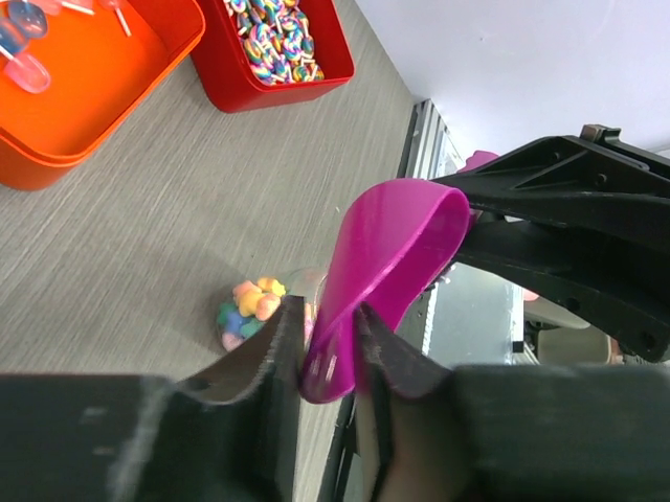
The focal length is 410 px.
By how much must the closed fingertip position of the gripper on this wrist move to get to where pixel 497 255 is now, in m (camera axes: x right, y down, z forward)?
(0.085, -0.017, 0.057)

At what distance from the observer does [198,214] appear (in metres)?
0.35

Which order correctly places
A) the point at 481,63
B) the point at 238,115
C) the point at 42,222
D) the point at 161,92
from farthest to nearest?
the point at 481,63 > the point at 238,115 > the point at 161,92 > the point at 42,222

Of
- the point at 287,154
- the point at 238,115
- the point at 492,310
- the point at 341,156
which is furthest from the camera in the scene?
the point at 492,310

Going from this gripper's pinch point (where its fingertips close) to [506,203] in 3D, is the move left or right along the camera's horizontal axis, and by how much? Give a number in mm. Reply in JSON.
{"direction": "right", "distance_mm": 82}

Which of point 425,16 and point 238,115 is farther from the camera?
point 425,16

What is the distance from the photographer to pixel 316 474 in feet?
1.35

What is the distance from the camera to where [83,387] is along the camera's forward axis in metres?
0.03

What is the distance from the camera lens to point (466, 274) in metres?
0.81

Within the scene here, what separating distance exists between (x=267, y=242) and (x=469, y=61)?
544 mm

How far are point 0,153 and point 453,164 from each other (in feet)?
2.54

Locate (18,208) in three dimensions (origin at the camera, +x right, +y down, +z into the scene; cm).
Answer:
(-19.7, -2.8, 25.2)

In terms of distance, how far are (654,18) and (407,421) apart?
0.80 meters

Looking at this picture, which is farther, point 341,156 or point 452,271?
point 452,271

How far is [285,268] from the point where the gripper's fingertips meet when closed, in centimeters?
28.1

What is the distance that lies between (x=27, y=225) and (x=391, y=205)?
0.778 feet

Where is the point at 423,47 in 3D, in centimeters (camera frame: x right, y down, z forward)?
(15.4, -36.2, 71.8)

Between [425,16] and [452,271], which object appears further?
[452,271]

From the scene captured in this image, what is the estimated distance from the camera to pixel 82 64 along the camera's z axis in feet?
0.97

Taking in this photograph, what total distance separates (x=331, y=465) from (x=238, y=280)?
22.7cm

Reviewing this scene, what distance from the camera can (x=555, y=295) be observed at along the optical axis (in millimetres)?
200

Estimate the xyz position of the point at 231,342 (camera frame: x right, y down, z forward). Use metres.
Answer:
(-0.085, 0.073, 0.335)

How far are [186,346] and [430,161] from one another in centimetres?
57.8

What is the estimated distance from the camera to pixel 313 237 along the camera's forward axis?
18.44 inches

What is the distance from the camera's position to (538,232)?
0.23 meters

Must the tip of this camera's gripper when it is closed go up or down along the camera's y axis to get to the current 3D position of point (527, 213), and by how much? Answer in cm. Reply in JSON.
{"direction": "up", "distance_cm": 3.6}

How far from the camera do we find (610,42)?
635 mm
